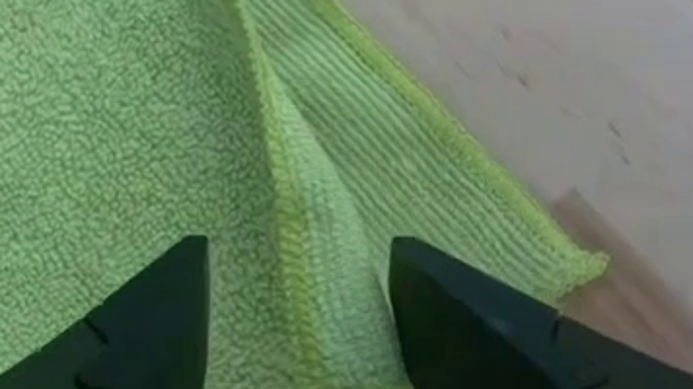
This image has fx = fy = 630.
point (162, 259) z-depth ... 3.5 in
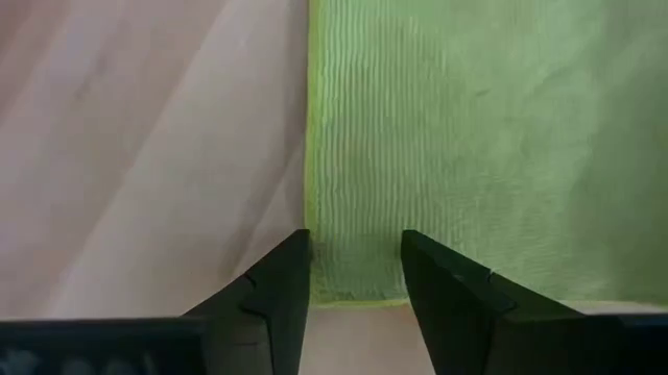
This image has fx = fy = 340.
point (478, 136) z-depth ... 4.7 in
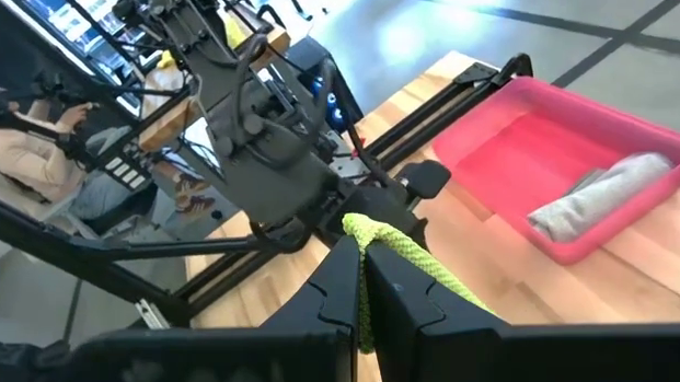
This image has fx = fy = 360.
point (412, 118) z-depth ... 27.1 in
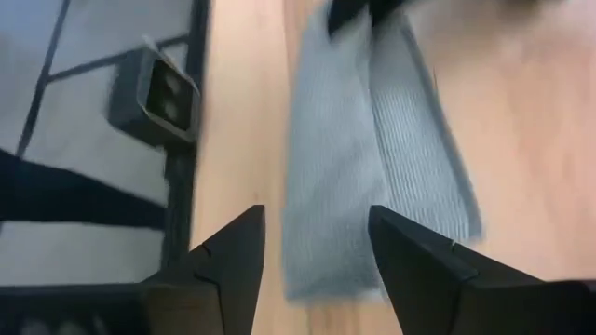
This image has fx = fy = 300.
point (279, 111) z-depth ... 8.0 in
